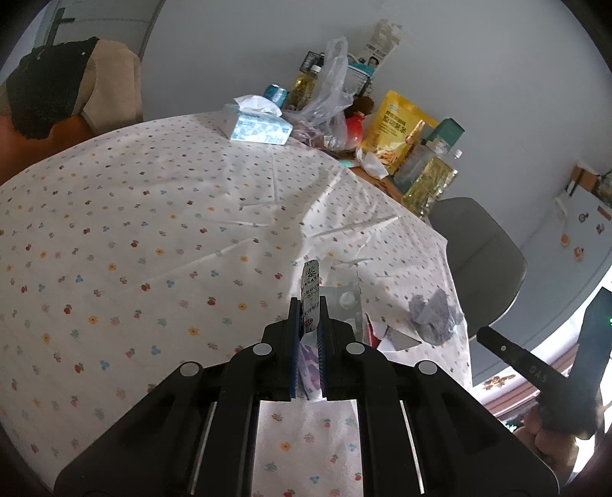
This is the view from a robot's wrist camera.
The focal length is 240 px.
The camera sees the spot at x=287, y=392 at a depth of 6 centimeters.
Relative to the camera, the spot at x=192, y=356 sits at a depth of 14 centimeters.
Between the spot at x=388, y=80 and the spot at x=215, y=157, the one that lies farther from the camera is the spot at x=388, y=80.
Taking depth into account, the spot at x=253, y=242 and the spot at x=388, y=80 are 94 centimeters apart.
